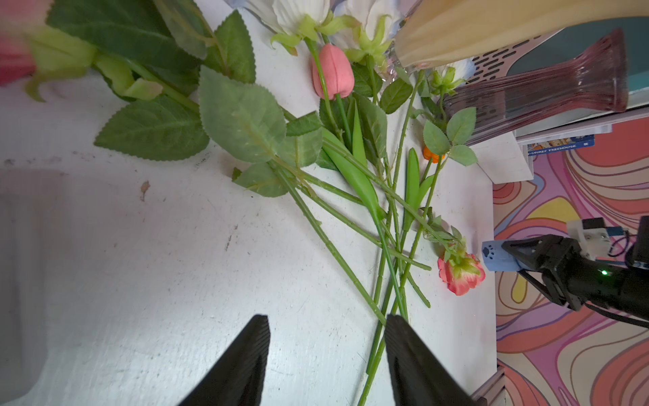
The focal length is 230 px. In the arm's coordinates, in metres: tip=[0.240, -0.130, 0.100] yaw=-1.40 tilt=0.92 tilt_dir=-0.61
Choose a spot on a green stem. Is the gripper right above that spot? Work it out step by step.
Green stem: pixel (278, 171)
Going straight down, the gripper lands at: (240, 289)
Gap right in the picture ≈ 0.007 m
Gap up in the picture ≈ 0.074 m
Picture right, in the arm's axes = (cos(yaw), sin(yaw)) = (cos(-1.40), sin(-1.40)) = (0.170, -0.985)
Picture up, in the arm's axes = (-sin(yaw), cos(yaw)) = (0.985, 0.170)
Move = gap right * picture right + gap up * picture up = 0.007 * (0.170, -0.985) + 0.074 * (0.985, 0.170) = (0.074, 0.006) m
Target = tip + move = (0.240, -0.130) + (0.074, 0.006) = (0.314, -0.124) m
Length of the move = sqrt(0.074^2 + 0.006^2) = 0.074 m
Lined up (within 0.02 m)? 0.074 >= 0.02, so no
